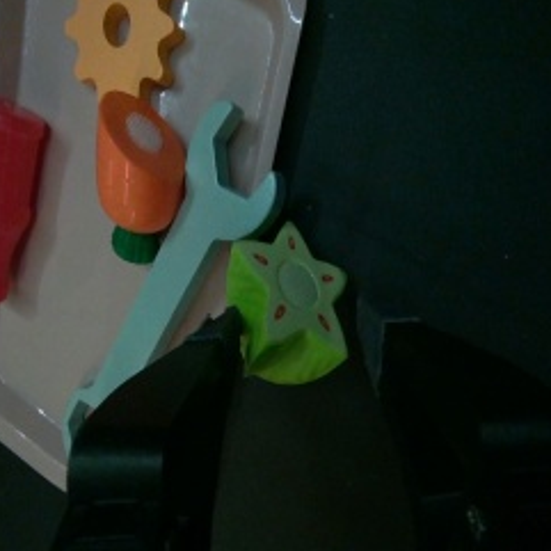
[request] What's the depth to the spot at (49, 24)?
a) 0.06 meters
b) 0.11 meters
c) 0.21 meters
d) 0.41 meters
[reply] c
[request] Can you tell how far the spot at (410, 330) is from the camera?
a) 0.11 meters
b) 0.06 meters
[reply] a
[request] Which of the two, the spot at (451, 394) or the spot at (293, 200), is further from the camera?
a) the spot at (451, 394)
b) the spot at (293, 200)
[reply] b
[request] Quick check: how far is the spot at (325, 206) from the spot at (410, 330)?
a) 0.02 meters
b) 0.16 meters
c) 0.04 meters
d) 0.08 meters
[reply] d
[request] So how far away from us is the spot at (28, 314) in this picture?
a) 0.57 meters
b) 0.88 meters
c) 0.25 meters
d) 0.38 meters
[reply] c
